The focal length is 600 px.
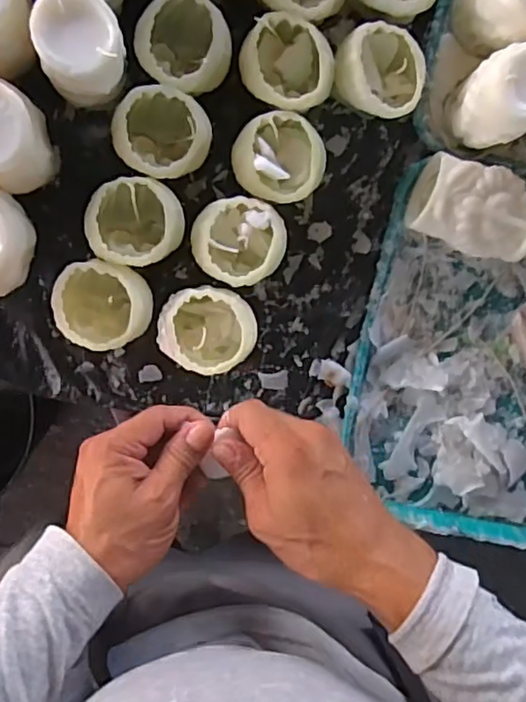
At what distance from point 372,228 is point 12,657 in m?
0.432

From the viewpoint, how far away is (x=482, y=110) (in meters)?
0.476

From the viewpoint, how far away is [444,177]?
19.76 inches

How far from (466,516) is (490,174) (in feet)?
1.074

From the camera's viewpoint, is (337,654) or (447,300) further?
(447,300)

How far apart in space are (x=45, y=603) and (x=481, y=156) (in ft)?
1.607

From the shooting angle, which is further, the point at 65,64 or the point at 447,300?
the point at 447,300

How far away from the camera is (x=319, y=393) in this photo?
1.871 feet

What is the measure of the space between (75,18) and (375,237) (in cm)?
30.8

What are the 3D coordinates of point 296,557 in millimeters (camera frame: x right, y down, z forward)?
(20, 124, 372)

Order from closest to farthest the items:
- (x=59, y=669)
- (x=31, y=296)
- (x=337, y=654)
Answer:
(x=59, y=669), (x=337, y=654), (x=31, y=296)

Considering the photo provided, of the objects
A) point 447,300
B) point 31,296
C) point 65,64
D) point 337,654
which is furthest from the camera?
point 447,300

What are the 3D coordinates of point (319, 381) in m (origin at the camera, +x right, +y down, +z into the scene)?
(0.052, 0.027, 0.568)

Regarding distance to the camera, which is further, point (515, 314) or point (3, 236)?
point (515, 314)

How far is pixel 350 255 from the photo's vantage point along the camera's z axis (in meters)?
0.561

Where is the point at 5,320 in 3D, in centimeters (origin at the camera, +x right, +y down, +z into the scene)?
(-22.4, -2.7, 51.8)

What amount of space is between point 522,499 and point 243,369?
12.18 inches

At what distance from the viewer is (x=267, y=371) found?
1.842ft

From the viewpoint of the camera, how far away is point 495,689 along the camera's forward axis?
1.119ft

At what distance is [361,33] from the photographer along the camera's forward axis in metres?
0.465

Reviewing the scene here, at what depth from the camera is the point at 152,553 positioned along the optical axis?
36.7cm

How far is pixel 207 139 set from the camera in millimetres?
473

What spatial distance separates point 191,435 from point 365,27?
0.346m
